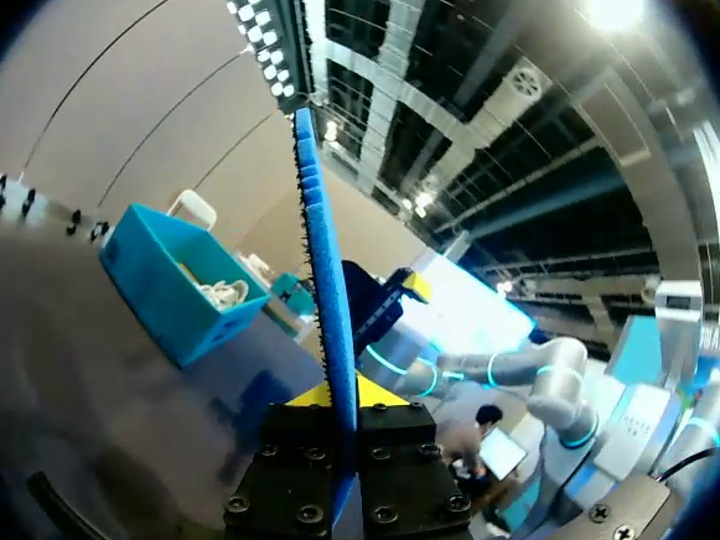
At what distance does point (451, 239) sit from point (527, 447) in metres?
5.586

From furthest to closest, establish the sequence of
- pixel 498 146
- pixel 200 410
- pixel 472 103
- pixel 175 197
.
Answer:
1. pixel 498 146
2. pixel 472 103
3. pixel 175 197
4. pixel 200 410

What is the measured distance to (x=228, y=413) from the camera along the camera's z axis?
0.368 m

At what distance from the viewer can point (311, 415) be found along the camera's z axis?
7.7cm

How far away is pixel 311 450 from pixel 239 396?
0.474 m

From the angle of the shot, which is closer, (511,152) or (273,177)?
(273,177)

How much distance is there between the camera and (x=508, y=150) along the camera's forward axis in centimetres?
384.7

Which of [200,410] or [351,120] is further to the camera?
[351,120]

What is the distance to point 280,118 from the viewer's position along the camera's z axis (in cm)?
214.9

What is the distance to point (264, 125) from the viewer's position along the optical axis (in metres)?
2.090

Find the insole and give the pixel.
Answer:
(330,259)

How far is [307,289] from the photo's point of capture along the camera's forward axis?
1827mm

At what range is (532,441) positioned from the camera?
1.824m

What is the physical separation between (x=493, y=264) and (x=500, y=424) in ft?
16.147

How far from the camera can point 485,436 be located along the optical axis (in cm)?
212.8

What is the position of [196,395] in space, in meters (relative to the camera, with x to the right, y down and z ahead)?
(-0.271, 0.209, 0.337)

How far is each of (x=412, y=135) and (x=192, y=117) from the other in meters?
4.721

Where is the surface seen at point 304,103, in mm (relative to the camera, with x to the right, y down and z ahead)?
(-1429, -4425, 5816)
